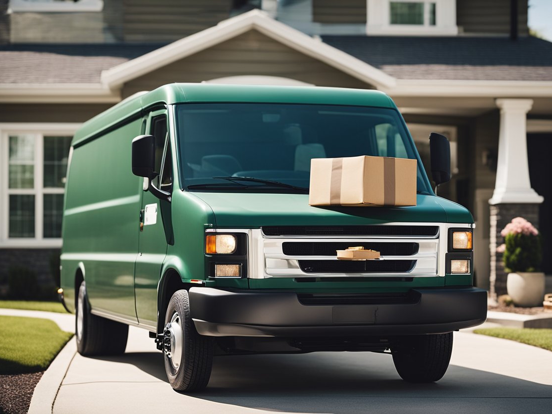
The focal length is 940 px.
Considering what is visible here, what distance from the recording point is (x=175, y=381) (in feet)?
24.2

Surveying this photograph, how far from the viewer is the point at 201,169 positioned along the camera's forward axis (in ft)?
24.9

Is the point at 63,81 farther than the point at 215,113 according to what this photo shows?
Yes

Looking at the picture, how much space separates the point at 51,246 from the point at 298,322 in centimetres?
1218

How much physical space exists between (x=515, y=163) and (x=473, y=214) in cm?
208

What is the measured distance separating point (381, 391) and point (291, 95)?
103 inches

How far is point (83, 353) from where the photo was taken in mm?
10343

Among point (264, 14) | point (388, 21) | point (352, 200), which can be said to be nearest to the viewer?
point (352, 200)

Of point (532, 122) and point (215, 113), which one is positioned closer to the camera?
point (215, 113)

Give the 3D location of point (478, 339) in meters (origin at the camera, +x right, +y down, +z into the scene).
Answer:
(2.57, 1.67, 11.91)

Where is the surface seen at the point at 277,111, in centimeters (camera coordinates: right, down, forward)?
(1, -82, 807)

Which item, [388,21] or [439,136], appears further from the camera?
[388,21]

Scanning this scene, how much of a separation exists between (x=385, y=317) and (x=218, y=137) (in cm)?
208

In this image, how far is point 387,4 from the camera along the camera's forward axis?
20426 mm

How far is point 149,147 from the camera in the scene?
7543mm

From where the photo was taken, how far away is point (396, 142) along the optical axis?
27.0 feet

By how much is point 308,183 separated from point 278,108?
832 millimetres

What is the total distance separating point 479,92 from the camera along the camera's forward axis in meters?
16.7

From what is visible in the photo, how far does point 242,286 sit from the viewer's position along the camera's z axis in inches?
267

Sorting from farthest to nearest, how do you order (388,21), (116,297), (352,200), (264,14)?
(388,21) → (264,14) → (116,297) → (352,200)

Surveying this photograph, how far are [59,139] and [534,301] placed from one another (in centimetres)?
940

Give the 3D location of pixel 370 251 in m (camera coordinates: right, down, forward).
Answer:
(0.69, 0.32, 6.90)

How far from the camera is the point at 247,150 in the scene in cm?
779
